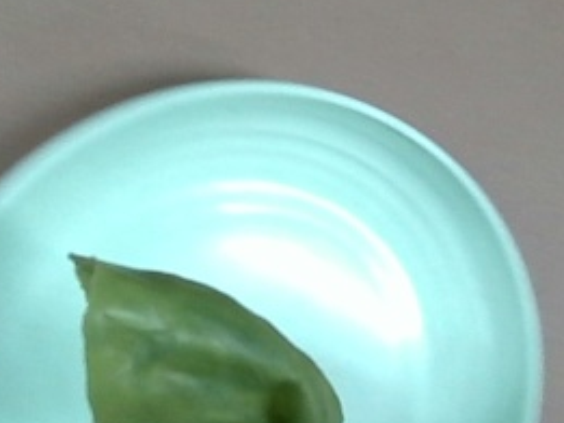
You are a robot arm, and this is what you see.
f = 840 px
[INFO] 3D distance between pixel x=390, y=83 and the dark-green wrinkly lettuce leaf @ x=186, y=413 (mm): 152
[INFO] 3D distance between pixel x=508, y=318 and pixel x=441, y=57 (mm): 88
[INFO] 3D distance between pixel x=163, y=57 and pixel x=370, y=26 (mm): 66
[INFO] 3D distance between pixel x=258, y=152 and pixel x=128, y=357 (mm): 98
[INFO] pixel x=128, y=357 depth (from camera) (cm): 14.8
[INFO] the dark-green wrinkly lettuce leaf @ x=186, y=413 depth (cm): 14.9
